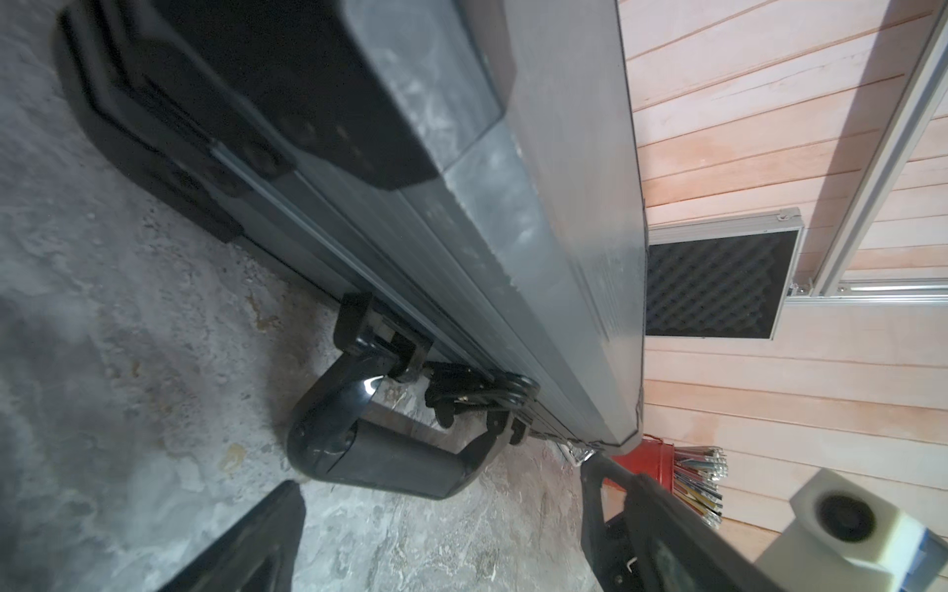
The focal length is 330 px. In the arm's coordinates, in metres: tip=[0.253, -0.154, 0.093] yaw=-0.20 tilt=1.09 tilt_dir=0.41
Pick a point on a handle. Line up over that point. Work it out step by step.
Handle: pixel (379, 462)
Where the gripper would land: (342, 452)
Offset right in the picture ≈ 0.019 m
Offset up in the picture ≈ -0.009 m
Picture right, in the arm's axes = (cos(yaw), sin(yaw)) = (cos(-0.20), sin(-0.20)) = (0.980, -0.199)
Picture up, in the arm's axes = (-sin(yaw), cos(yaw)) = (0.199, 0.980)
Move = offset right · picture right + offset up · picture up = 0.019 · (0.980, -0.199) + (-0.009) · (0.199, 0.980) = (0.017, -0.013) m
New position = tip + move = (0.253, -0.154) + (0.017, -0.013) = (0.270, -0.167) m
Length of the move = √(0.017² + (-0.013)²) = 0.021 m
Lined up before moving (within 0.02 m)? 0.021 ≥ 0.02, so no
